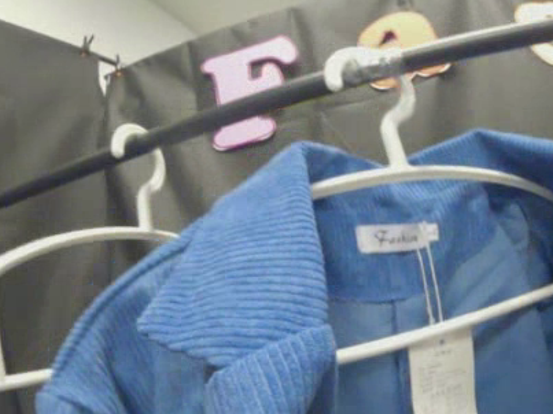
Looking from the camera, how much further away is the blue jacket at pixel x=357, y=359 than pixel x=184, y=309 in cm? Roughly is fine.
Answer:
Approximately 9 centimeters.
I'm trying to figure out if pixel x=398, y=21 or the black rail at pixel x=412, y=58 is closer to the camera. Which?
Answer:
the black rail at pixel x=412, y=58
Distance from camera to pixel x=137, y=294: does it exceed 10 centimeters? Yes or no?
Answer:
yes
